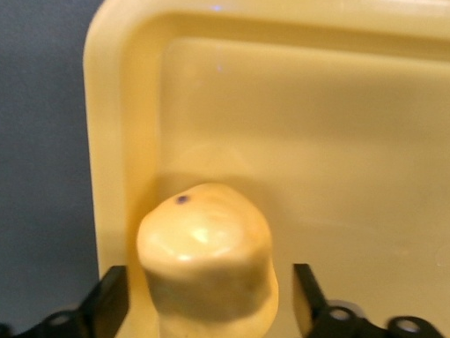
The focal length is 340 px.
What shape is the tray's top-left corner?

The corner is rounded.

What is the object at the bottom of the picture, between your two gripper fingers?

A smooth yellow lump, like a potato

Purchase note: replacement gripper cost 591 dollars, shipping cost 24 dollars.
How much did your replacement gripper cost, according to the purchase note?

The replacement gripper cost 591 dollars.

Is the gripper to the left of the tray seen at [372, 123] in the image?

yes

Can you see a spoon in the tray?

No, there's no spoon.

